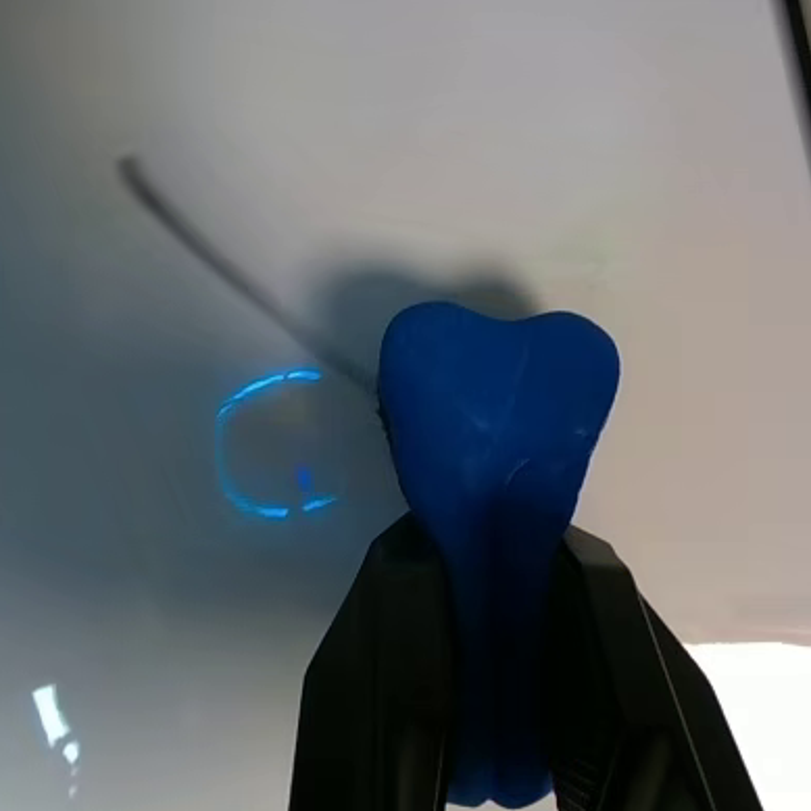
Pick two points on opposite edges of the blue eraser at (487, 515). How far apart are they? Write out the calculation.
Real size ≈ 7.2 cm
Opposite edges: (464, 804), (503, 320)
Apparent size = √((503 - 464)² + (804 - 320)²) = 486 px
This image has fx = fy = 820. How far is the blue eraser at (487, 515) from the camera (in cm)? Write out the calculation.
Distance from the camera = focal length · real size / apparent size = 820 · 7.2 / 486 = 12.1 cm
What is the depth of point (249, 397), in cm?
15.0
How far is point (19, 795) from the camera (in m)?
0.152
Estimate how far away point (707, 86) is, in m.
0.160
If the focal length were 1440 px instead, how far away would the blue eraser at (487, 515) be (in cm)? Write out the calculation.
Distance from the camera = focal length · real size / apparent size = 1440 · 7.2 / 486 = 21.3 cm
